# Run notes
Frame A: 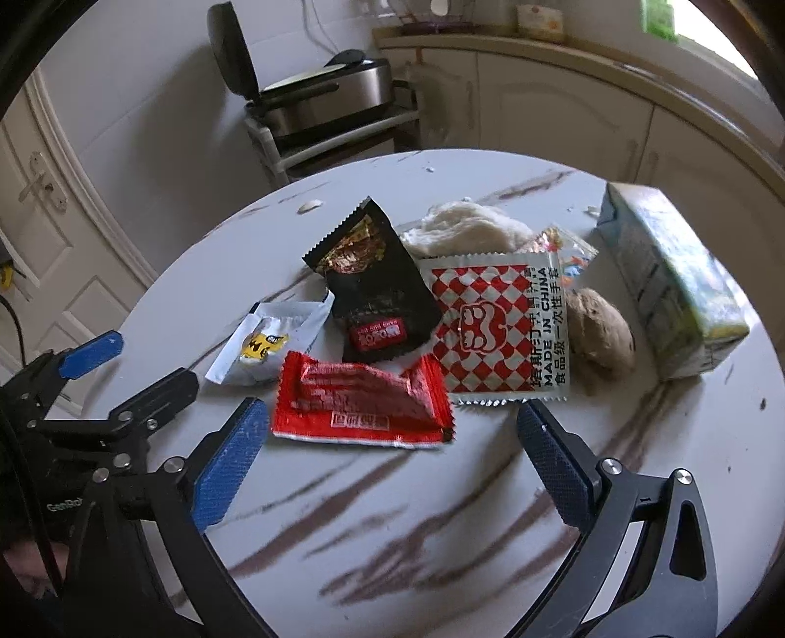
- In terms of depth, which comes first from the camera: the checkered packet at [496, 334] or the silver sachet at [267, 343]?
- The checkered packet is closest.
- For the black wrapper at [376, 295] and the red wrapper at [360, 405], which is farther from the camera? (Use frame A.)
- The farther one is the black wrapper.
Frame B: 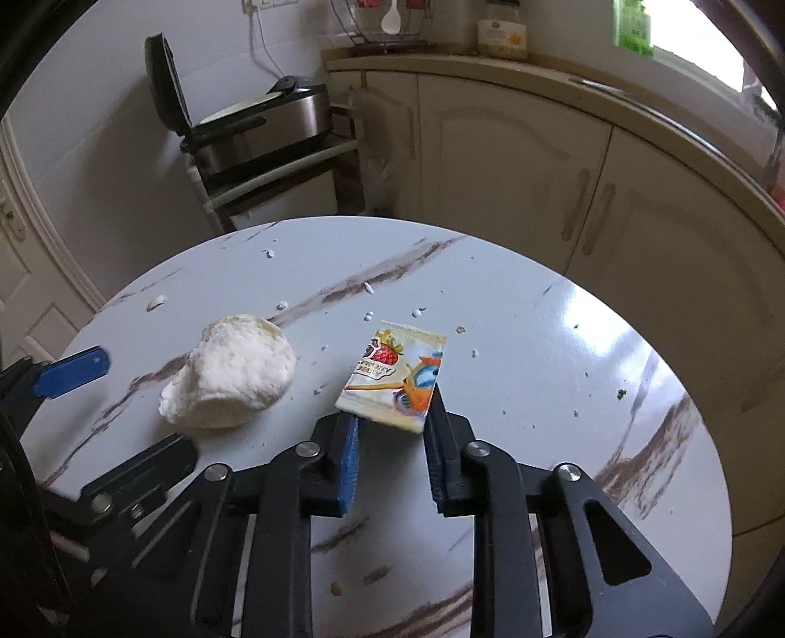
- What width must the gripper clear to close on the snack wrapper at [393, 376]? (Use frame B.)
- Best guess: 2.9 cm.
